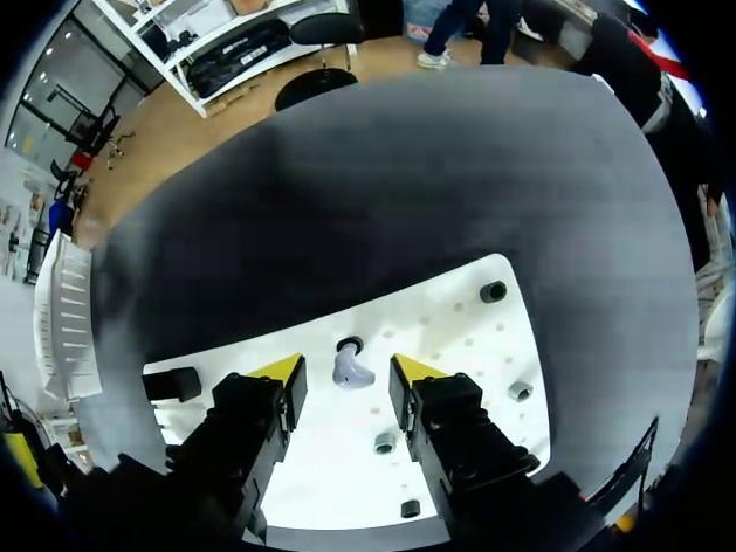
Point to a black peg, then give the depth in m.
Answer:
[494,292], 0.119 m

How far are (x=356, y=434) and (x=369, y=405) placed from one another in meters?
0.021

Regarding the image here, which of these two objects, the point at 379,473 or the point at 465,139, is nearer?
the point at 379,473

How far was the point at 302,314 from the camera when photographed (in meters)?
0.144

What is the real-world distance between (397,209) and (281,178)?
0.286 ft

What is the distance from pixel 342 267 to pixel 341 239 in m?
0.018

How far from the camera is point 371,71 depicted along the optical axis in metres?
1.119

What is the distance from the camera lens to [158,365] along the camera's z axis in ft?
0.467

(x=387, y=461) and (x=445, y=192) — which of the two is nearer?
(x=387, y=461)

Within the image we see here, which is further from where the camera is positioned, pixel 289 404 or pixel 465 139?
pixel 465 139

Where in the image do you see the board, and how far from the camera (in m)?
[463,349], 0.123 m

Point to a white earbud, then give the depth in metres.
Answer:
(352, 371), 0.099 metres

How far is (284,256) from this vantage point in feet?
0.496

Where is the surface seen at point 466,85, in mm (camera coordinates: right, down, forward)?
(91, -169, 161)

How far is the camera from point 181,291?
158mm

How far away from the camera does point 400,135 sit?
0.517ft

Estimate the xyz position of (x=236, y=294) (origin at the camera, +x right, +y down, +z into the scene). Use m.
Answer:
(-0.088, 0.013, 0.151)

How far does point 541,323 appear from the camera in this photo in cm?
12.5

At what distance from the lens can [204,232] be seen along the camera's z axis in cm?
16.4

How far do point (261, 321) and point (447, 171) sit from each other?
156mm
